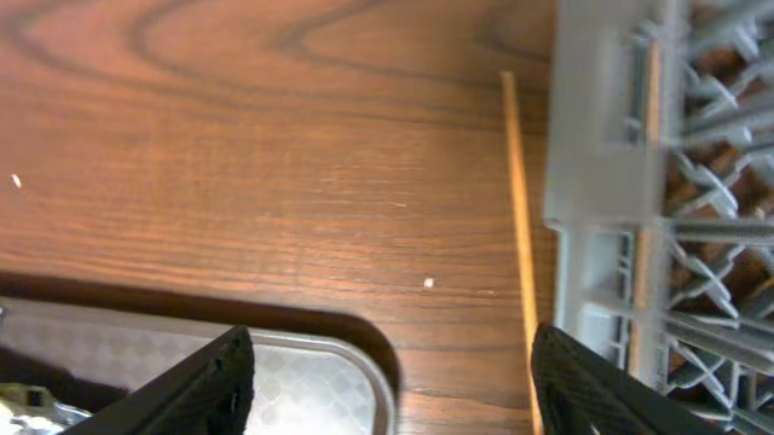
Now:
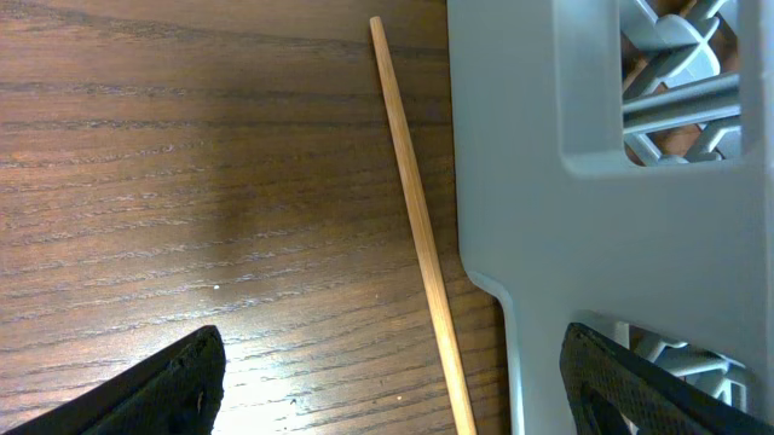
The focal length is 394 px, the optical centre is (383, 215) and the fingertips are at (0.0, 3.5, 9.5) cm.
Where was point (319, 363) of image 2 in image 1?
[449, 260]
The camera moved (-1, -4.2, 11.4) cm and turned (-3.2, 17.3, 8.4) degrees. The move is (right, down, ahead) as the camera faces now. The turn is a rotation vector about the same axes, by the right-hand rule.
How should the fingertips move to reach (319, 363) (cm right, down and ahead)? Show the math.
Match in image 1: (449, 260)
Lens distortion: small
With the camera's turn undone = (449, 260) rotated by (3.2, -17.3, -8.4) degrees = (334, 236)
Parallax in y = 236 − 363 = -127 px
Pixels from centre = 236 − 215 = 21 px
Depth = (focal length × move down − pixels from centre × move ahead) / parallax = (394 × (-4.2) − 21 × 11.4) / (-127) = (-1654.8 − 239.4) / (-127) = -1894.2 / (-127) = 14.9 cm
Right of the camera = (x − centre x) × depth / focal length = (319 − 383) × 14.9 / 394 = -2.4 cm
Down from the camera = (y − centre y) × depth / focal length = (363 − 215) × 14.9 / 394 = 5.6 cm
From the fingertips = (right, down, depth) − fingertips = (-2.4, 5.6, 14.9) − (0.0, 3.5, 9.5) = (-2.4, 2.1, 5.4) cm
Would the fingertips close on that exact spot? no
